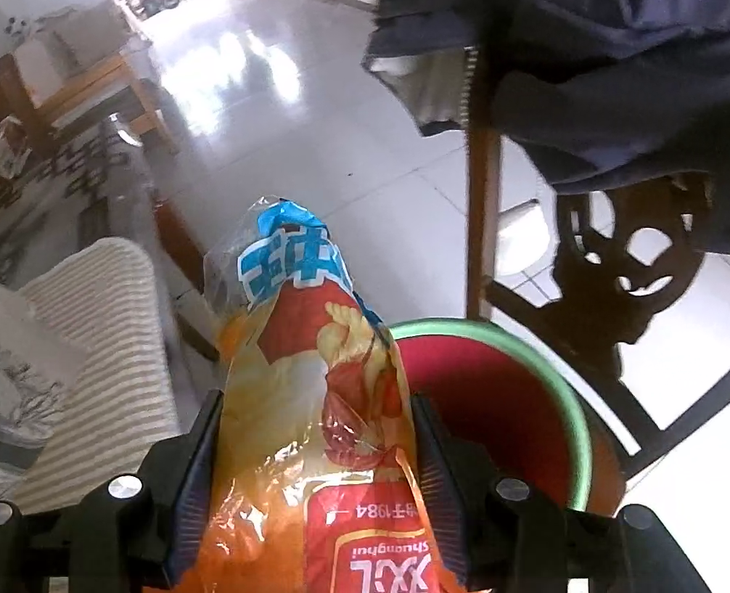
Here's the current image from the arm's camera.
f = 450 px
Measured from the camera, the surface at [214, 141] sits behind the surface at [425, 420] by 1.861 m.
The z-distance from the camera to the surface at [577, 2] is 0.216 m.
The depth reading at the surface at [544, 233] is 0.603 m.
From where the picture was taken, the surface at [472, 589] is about 0.066 m away.
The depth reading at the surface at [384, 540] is 0.087 m.
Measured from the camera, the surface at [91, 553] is 0.053 m away.
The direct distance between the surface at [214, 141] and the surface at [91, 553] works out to 2.175 m.
